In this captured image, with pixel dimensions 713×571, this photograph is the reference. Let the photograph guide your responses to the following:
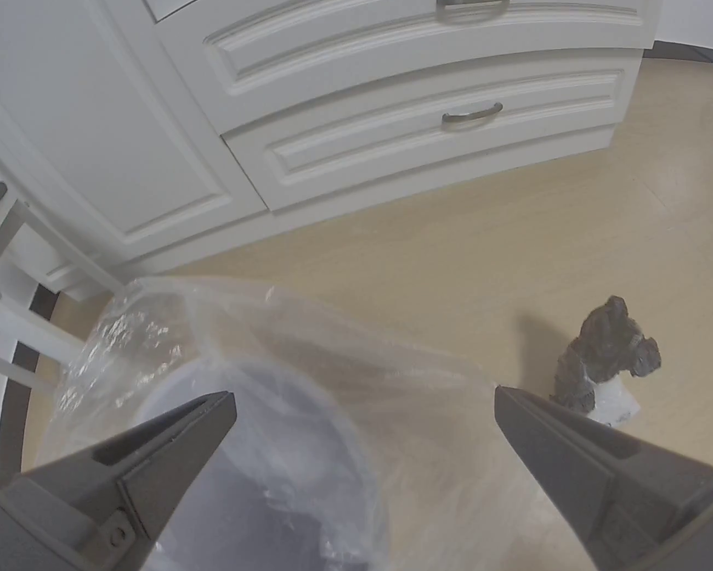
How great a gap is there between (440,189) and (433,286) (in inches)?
8.87

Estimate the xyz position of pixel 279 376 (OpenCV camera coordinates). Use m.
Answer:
(-0.053, 0.064, 0.193)

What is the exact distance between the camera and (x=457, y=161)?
497 mm

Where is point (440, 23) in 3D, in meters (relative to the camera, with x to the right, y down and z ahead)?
(0.110, -0.333, 0.266)

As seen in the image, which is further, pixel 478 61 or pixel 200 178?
pixel 200 178

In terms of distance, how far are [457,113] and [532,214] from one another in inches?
9.25

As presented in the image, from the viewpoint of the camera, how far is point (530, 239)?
450 mm

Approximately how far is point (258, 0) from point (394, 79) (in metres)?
0.21

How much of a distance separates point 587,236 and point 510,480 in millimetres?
415

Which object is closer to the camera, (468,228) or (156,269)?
(468,228)

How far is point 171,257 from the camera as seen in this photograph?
0.61 metres

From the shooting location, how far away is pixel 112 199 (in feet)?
1.40

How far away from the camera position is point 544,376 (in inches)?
13.75

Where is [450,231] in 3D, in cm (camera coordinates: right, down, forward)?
(17.3, -9.6, 50.0)

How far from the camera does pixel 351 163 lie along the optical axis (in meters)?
0.46

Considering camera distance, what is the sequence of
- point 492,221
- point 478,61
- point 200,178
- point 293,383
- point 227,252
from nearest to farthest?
point 293,383 → point 478,61 → point 200,178 → point 492,221 → point 227,252

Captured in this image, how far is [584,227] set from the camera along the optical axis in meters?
0.43

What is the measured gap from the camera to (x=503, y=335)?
0.39 m

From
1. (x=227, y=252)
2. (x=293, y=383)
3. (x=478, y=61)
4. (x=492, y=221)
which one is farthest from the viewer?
(x=227, y=252)

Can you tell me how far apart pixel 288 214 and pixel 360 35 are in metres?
0.36

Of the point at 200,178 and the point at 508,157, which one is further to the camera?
the point at 508,157

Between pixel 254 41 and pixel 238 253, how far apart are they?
438 mm

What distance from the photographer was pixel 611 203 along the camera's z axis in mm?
431
